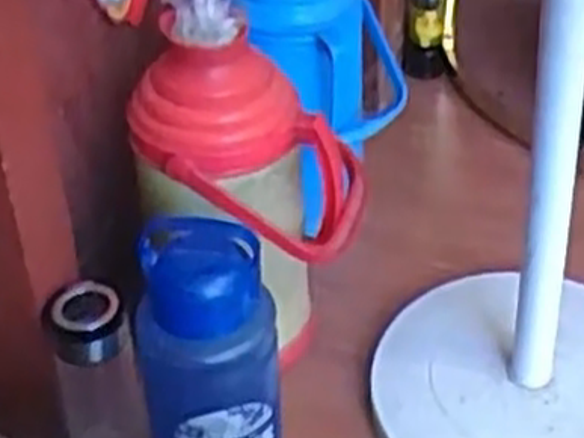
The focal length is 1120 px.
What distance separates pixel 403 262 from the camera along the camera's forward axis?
1220 millimetres

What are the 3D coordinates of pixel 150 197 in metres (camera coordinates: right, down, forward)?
(-0.118, -0.020, 0.972)

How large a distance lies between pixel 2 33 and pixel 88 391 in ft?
1.22

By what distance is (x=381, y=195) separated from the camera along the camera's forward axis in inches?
49.48

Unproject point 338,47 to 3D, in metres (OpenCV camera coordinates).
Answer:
(0.046, -0.167, 1.086)

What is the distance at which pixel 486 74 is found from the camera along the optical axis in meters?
1.46

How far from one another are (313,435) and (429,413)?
0.375 feet

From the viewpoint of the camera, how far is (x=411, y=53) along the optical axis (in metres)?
1.47

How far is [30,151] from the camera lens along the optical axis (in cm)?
88.5

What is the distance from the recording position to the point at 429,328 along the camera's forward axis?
1.10 m

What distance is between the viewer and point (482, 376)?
1069 millimetres

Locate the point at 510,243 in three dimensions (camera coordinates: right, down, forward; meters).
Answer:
(0.241, 0.028, 1.222)

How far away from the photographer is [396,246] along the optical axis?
4.027ft

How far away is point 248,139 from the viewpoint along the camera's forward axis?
940 mm
